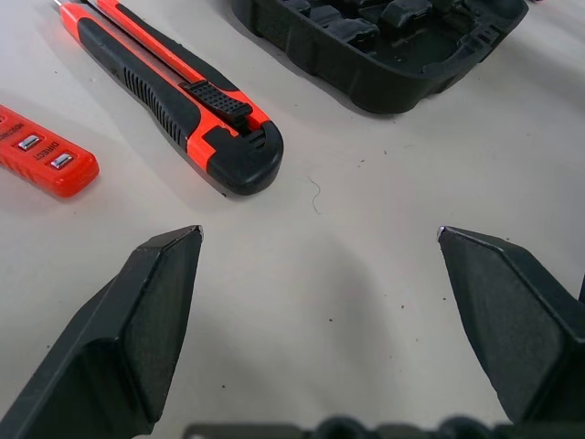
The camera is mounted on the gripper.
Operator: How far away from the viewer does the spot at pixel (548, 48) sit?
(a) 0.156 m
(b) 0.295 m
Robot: b
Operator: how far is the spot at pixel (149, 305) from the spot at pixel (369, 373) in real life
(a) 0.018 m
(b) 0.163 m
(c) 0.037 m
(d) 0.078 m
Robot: d
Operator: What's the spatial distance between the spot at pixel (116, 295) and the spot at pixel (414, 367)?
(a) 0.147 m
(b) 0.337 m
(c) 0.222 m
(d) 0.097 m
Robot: d
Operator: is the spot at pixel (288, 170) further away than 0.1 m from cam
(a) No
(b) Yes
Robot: b
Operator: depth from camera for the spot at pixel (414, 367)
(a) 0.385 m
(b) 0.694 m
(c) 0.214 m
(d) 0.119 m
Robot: d
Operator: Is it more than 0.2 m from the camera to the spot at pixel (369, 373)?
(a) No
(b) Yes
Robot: a
